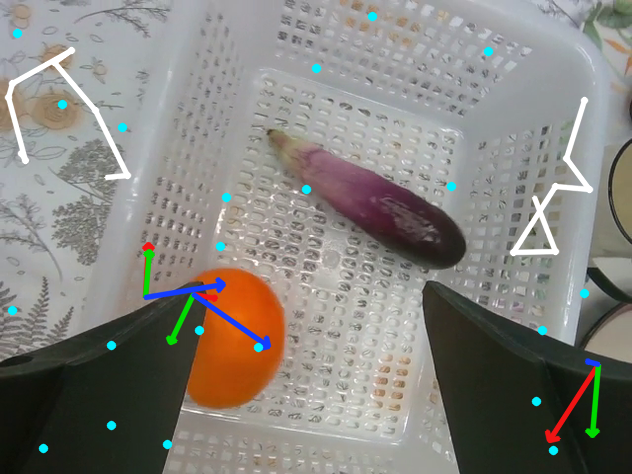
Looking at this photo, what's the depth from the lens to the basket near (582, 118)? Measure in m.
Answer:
0.246
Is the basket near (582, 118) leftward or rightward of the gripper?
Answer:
right
